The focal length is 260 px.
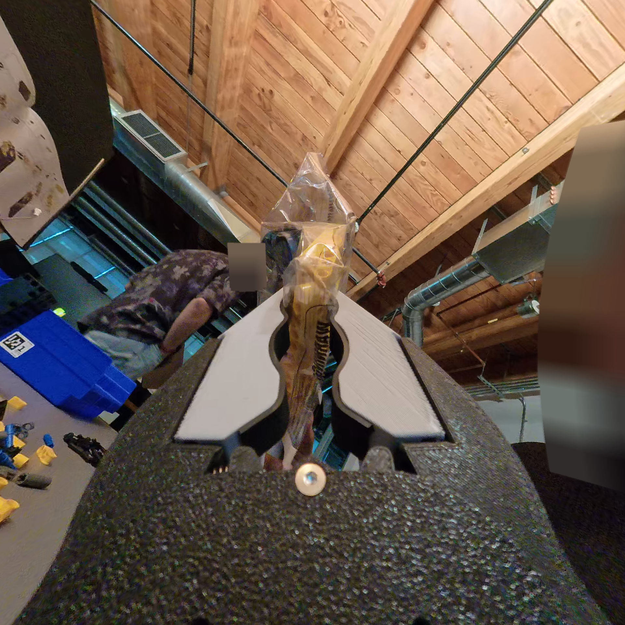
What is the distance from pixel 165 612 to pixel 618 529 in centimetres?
32.4

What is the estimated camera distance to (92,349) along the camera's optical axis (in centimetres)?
48.3

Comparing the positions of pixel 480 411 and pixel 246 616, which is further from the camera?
pixel 480 411

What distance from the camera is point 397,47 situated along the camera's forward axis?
1774 millimetres

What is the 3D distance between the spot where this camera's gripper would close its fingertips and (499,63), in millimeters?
2581

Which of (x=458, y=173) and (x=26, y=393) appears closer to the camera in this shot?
(x=26, y=393)

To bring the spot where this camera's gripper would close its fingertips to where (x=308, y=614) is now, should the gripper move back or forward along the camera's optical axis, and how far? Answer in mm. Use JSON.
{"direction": "back", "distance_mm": 115}

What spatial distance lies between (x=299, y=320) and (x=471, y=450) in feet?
0.266

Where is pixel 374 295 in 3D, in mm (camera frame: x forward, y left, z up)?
(3635, -864, 241)

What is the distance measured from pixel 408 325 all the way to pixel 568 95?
1925 mm

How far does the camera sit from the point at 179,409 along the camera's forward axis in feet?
0.228

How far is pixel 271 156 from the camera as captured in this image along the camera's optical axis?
3.083m

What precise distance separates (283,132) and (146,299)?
2.569 m

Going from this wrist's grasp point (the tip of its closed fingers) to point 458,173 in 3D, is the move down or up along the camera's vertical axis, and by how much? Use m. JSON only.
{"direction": "up", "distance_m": 1.174}

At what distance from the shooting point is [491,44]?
5.561 ft

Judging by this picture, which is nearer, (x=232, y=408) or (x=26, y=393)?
(x=232, y=408)

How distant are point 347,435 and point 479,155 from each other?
2.721 meters

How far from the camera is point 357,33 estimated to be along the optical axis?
1995mm

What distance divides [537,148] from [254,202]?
3105mm

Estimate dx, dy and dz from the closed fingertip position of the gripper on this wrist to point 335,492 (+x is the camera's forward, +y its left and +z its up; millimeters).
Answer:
(-102, -4, -49)

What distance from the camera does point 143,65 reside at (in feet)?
9.965

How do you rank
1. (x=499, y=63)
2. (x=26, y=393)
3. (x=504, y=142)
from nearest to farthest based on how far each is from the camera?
1. (x=26, y=393)
2. (x=499, y=63)
3. (x=504, y=142)

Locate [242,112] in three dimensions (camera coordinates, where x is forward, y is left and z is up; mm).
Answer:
(2923, 786, 2226)

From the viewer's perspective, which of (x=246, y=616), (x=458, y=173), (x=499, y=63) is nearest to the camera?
(x=246, y=616)

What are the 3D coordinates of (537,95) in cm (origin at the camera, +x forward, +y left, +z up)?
(173.3, -149.0, 143.2)

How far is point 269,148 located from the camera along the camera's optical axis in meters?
3.022

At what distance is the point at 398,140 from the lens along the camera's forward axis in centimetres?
230.9
